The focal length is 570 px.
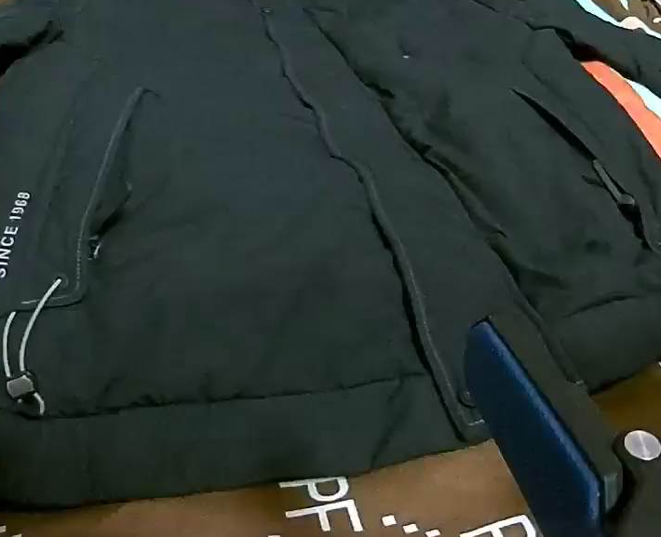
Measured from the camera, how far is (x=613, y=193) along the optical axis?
0.321 metres

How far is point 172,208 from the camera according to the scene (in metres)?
0.261

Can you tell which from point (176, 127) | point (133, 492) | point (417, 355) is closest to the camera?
point (133, 492)

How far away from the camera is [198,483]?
0.195 meters

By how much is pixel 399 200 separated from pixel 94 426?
0.180m

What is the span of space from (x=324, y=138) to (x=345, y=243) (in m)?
0.118

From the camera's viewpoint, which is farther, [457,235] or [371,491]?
[457,235]

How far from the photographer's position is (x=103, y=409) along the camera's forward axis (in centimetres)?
20.5

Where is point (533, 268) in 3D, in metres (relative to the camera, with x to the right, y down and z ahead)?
(0.097, 0.003, 0.261)

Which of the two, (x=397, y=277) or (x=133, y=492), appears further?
(x=397, y=277)

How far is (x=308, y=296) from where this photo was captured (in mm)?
235

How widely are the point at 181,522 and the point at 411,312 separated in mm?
124

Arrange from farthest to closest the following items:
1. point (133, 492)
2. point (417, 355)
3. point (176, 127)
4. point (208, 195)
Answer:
point (176, 127)
point (208, 195)
point (417, 355)
point (133, 492)

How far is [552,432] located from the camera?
0.085 metres

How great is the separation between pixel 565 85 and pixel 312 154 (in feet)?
0.770

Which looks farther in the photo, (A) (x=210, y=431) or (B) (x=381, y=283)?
(B) (x=381, y=283)

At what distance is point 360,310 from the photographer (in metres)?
0.237

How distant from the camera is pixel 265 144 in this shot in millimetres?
324

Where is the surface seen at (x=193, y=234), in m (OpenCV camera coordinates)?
(-0.061, -0.014, 0.249)

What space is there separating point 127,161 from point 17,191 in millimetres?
61

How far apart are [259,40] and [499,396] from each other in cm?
42.3

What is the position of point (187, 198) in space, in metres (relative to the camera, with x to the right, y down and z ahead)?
(-0.068, -0.033, 0.265)

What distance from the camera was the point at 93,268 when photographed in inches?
9.17
